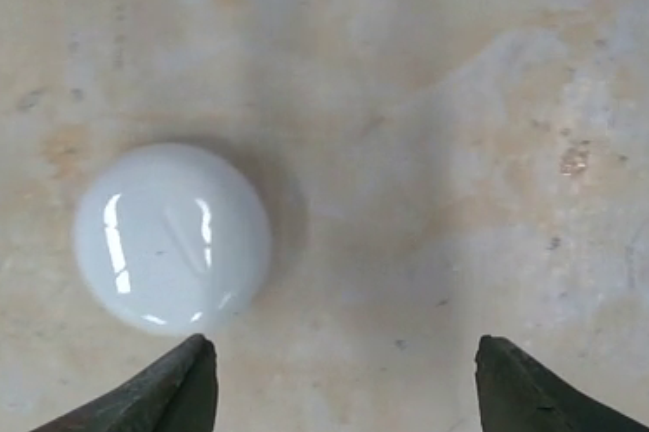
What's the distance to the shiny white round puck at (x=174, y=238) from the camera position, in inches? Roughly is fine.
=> 7
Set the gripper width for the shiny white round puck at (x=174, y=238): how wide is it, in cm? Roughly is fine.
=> 5
